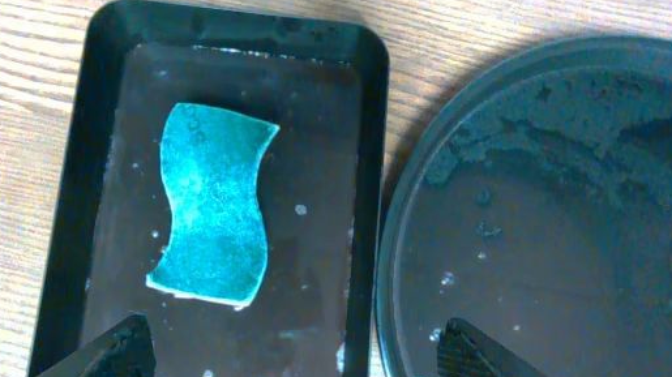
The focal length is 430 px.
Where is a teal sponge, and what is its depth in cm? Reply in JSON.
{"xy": [210, 268], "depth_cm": 24.9}
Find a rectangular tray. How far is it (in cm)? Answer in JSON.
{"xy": [291, 71], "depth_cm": 30.0}
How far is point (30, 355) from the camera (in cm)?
22.7
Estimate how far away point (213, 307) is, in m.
0.27
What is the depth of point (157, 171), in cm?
28.4
